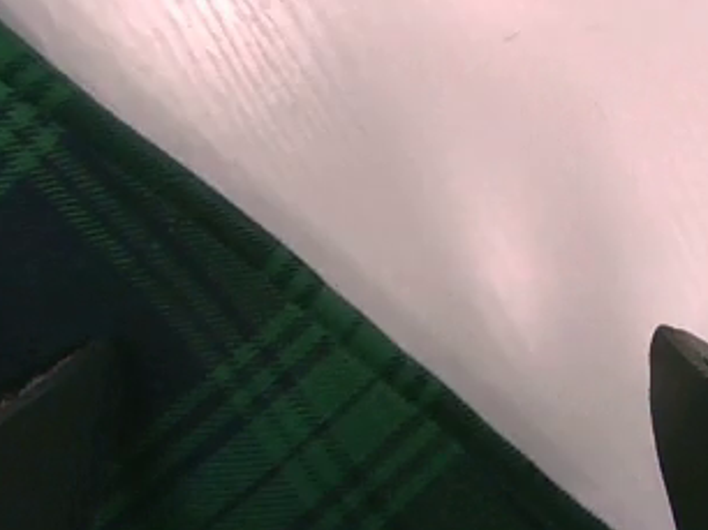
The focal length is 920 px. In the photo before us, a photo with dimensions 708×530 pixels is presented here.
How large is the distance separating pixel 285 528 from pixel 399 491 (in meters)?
0.020

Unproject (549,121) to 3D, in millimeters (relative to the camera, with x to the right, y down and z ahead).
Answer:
(40, -29, 183)

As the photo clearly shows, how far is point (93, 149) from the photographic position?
6.15 inches

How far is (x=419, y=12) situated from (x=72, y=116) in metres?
0.071

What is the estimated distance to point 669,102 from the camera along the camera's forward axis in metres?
0.183

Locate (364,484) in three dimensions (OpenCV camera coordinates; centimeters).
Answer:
(0.2, 3.8, 15.9)

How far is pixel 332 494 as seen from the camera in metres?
0.158

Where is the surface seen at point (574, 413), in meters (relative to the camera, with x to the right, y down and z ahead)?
(0.045, 0.030, 0.185)

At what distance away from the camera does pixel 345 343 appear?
0.524ft

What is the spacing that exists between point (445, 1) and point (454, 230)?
0.152 feet

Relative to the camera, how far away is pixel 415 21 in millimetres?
183

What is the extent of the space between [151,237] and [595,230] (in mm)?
88

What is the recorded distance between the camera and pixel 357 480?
159 mm

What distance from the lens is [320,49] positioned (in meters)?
0.183

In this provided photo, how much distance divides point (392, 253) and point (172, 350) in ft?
0.163

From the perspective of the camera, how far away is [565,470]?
7.30 inches

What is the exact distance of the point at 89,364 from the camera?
0.138 m

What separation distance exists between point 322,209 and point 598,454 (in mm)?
75
